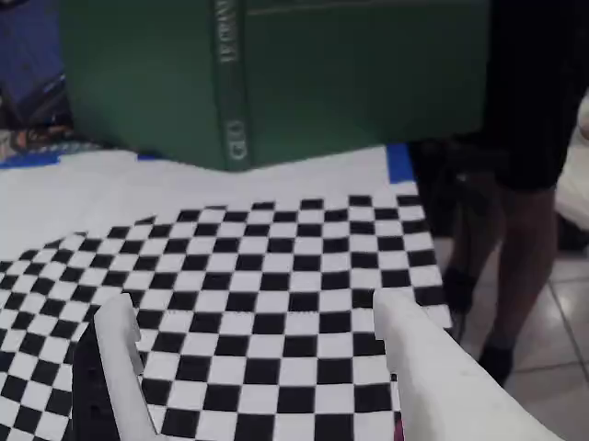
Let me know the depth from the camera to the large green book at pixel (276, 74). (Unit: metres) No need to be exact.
0.44
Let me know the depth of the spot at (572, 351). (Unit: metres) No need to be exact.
1.12
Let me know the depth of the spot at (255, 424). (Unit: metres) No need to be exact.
0.24
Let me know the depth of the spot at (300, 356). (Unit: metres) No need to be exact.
0.28
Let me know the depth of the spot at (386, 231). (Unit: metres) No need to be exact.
0.38
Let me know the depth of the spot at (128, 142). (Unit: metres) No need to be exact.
0.52
